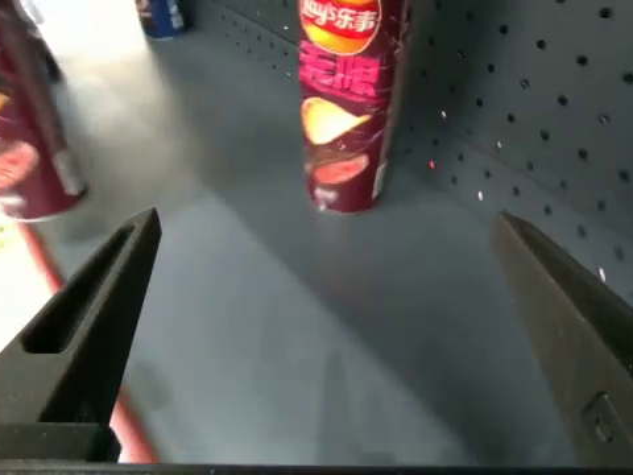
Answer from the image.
Estimate depth: the surface at (x=414, y=413). Around 0.289 m.
From the camera, how far is the surface at (x=422, y=268)? The depth is 0.356 m.
What's the distance from my viewpoint to the surface at (x=348, y=191)? Looks like 0.364 m.
The surface at (x=507, y=251) is how far from the surface at (x=81, y=115)? Estimated: 0.496 m.
Is the distance from the camera to the surface at (x=81, y=115) greater than the distance to the surface at (x=388, y=296)? (yes/no) yes
Depth to the surface at (x=507, y=251), please. Depth: 0.116 m.
Tell me the distance from the viewpoint to the surface at (x=339, y=153). It's 0.332 m away.
What is the direct line distance between the surface at (x=388, y=296) and the surface at (x=348, y=191)? About 0.091 m, straight-line.
